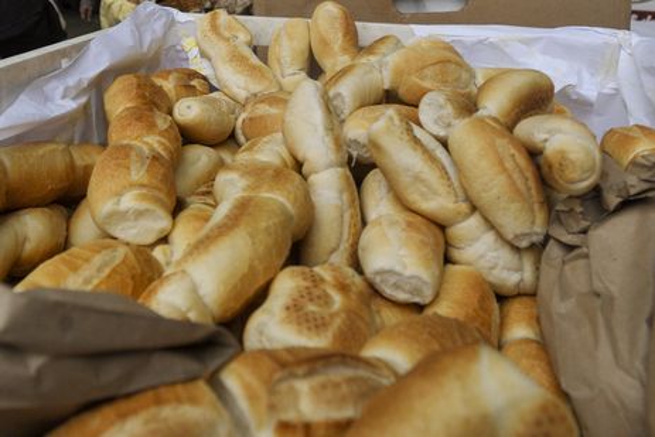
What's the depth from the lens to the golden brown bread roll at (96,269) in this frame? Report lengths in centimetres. 72.3 centimetres
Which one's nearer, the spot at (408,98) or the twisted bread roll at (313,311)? the twisted bread roll at (313,311)
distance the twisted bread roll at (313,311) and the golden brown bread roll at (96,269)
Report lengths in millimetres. 167 millimetres
